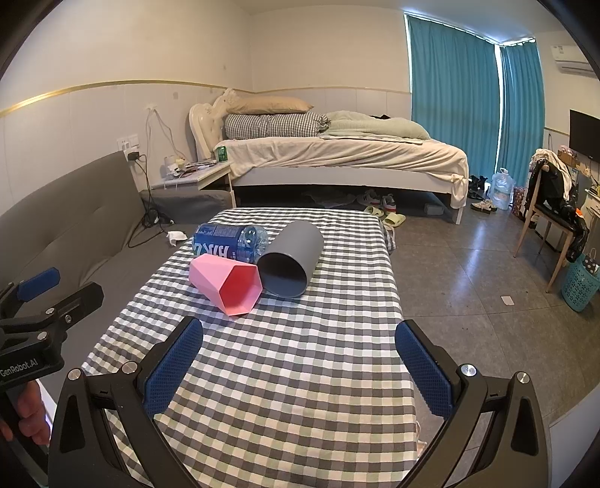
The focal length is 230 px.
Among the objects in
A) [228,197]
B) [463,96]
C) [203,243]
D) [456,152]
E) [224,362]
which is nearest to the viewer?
[224,362]

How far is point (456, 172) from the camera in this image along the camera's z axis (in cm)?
134.4

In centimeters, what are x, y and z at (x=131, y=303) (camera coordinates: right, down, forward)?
(-26.8, 8.1, 29.1)

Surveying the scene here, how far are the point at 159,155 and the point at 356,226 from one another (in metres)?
1.43

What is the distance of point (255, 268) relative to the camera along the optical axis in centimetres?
28.2

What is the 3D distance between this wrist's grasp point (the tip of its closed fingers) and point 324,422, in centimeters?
11.8

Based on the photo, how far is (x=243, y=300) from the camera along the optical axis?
286 mm

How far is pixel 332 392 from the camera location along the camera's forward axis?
0.19 meters

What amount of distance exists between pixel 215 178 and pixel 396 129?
162.4cm

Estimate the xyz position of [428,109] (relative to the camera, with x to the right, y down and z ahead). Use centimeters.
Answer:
(173.2, -191.2, 231.4)

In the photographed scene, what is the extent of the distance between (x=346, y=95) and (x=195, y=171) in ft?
7.43

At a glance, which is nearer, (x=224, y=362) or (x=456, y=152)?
(x=224, y=362)

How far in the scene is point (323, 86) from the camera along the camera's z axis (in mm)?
2413

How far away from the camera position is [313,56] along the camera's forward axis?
7.225 ft

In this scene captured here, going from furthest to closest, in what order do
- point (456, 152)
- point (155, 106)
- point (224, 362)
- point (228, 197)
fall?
1. point (456, 152)
2. point (155, 106)
3. point (228, 197)
4. point (224, 362)

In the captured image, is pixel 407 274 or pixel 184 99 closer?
pixel 407 274

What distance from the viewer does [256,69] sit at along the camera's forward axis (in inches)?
93.15

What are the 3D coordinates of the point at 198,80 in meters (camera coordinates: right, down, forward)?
(-0.873, -1.490, 1.455)

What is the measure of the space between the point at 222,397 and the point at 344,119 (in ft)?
7.65

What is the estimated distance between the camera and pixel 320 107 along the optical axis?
2.57 metres

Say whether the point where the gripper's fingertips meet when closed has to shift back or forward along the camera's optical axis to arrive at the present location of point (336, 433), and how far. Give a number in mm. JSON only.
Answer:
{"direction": "forward", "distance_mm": 21}

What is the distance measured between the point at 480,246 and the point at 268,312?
1.69 m

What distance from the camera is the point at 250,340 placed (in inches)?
9.66

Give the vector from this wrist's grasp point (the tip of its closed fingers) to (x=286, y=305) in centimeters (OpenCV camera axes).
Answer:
(-1.7, 3.1, 16.2)

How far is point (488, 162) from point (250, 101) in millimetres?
3384

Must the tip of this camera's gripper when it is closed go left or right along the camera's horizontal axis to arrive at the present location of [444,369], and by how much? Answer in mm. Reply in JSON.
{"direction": "right", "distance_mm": 51}
